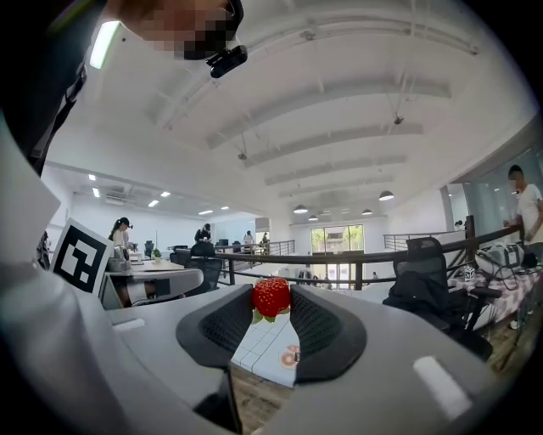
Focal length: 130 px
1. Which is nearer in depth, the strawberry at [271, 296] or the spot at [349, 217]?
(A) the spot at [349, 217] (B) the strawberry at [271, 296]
B
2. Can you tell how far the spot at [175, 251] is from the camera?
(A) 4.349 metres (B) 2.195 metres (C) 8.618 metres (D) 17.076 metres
B
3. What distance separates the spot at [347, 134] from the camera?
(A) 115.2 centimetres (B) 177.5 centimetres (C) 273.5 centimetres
C
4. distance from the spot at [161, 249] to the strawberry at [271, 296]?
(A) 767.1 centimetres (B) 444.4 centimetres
A
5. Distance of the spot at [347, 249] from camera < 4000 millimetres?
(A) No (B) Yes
A
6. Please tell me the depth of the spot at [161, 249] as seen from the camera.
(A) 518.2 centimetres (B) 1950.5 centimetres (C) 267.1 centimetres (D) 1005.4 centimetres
A
